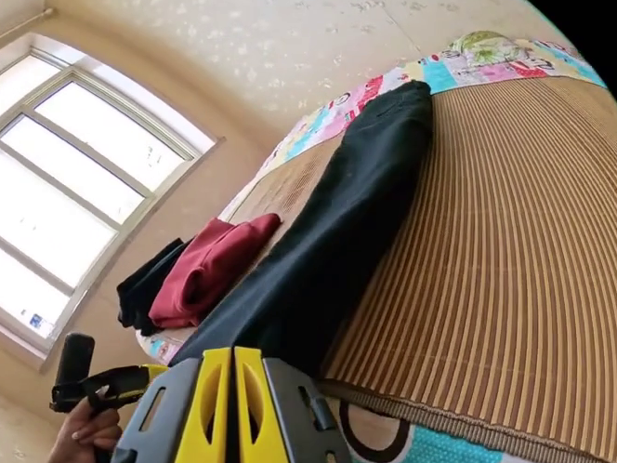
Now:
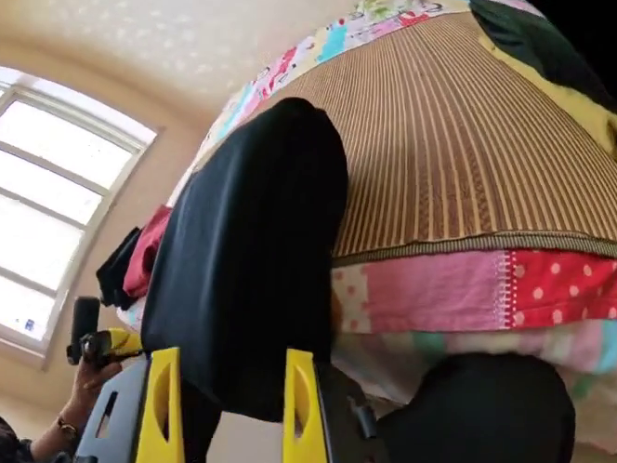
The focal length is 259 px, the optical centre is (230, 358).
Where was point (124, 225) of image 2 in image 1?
[163, 234]
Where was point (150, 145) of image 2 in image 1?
[205, 154]
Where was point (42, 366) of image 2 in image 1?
[40, 368]
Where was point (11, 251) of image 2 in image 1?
[34, 235]
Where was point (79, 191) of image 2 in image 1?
[121, 187]
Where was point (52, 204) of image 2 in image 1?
[89, 194]
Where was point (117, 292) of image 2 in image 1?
[140, 315]
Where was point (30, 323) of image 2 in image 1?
[36, 318]
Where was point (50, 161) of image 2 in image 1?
[96, 149]
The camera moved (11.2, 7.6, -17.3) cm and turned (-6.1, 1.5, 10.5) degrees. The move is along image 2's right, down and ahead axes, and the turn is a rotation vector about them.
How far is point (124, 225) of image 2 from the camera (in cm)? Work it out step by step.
Same point in image 1: (163, 234)
Lens distortion: too large to triangulate
Depth by eye: about 146.2 cm
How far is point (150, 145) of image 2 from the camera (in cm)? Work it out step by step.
Same point in image 1: (205, 154)
Lens distortion: too large to triangulate
Depth by eye: about 138.6 cm
